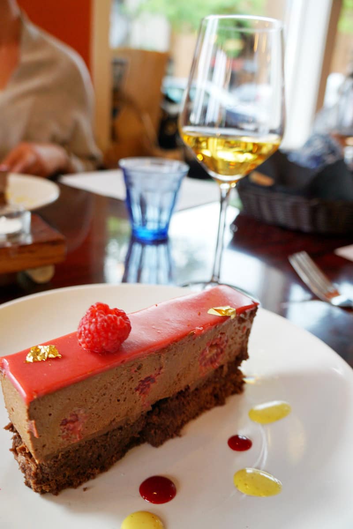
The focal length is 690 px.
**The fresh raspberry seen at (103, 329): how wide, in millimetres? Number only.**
23

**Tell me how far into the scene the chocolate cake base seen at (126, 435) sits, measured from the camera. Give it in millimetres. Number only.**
332

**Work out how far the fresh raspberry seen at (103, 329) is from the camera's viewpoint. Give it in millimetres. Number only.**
306

